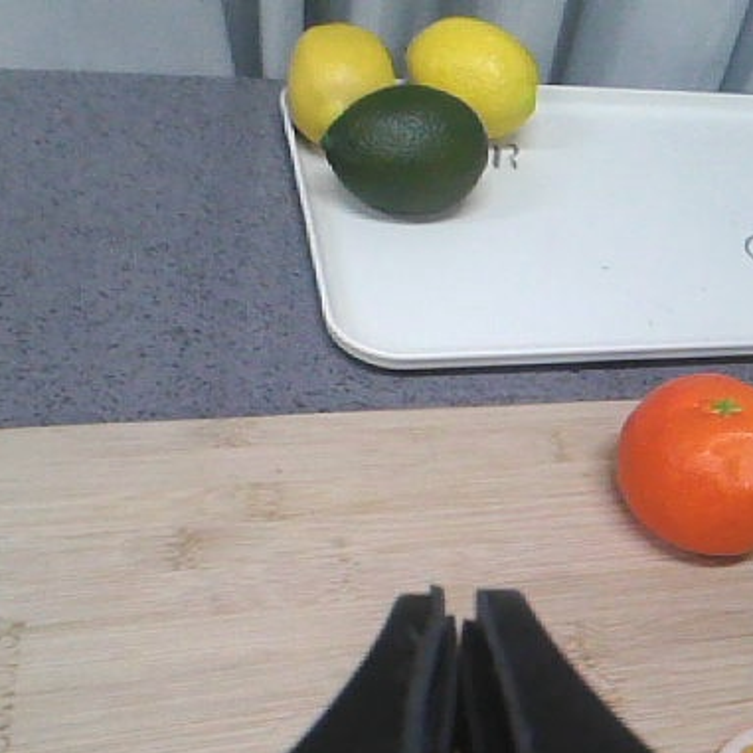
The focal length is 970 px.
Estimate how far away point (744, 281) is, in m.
0.54
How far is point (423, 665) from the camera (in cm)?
9.9
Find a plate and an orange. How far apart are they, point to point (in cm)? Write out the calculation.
Plate: at (647, 226), depth ~ 56.2 cm
Orange: at (714, 465), depth ~ 34.8 cm
Gap across the image ~ 13.2 cm
Depth gap = 56.2 - 34.8 = 21.4 cm
Straight-line distance = sqrt(gap across the image**2 + depth gap**2) = sqrt(13.2**2 + 21.4**2) = 25.1 cm
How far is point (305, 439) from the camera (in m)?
0.39
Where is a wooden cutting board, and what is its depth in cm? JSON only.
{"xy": [155, 593], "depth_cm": 32.7}
